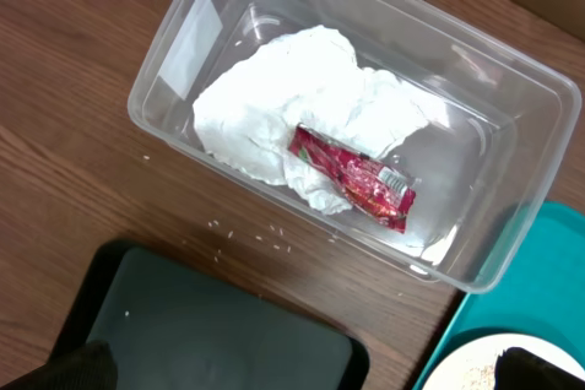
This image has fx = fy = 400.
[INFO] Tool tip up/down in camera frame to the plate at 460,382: down
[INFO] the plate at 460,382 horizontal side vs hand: right
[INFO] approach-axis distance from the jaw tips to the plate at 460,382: 21.3 cm
